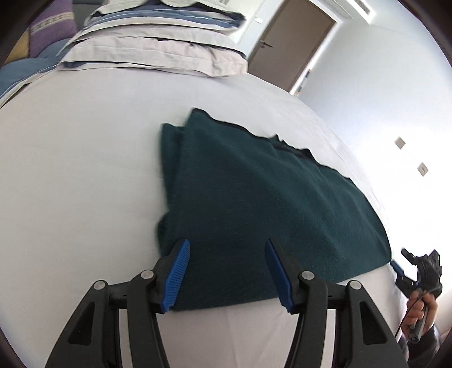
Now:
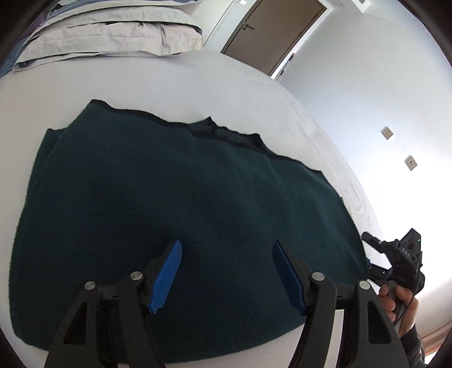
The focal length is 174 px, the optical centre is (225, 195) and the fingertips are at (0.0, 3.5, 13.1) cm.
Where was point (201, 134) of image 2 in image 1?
[277, 146]
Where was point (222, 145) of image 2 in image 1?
[292, 155]
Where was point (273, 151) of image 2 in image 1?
[318, 162]
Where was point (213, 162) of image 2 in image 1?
[291, 167]
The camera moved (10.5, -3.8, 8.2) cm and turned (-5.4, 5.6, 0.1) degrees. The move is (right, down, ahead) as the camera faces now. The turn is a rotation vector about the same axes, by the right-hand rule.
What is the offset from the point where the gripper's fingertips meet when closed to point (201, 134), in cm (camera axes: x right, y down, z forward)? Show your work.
In image 1: (277, 146)
Lens distortion: too large to triangulate
Depth by eye ≈ 24.1 cm
Right of the camera ≈ -3.5 cm
Down from the camera ≈ -8.9 cm
Offset = (right, down, depth) - fingertips = (-3.5, -8.9, 24.1) - (0.0, 3.5, 13.1) = (-3.5, -12.4, 11.0) cm
Between the fingers? no
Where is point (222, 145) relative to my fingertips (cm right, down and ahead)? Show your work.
In image 1: (292, 155)
Lens distortion: too large to triangulate
Depth by eye ≈ 25.0 cm
Right of the camera ≈ -0.4 cm
Down from the camera ≈ -7.4 cm
Offset = (right, down, depth) - fingertips = (-0.4, -7.4, 25.0) - (0.0, 3.5, 13.1) = (-0.4, -10.9, 11.9) cm
Between the fingers? no
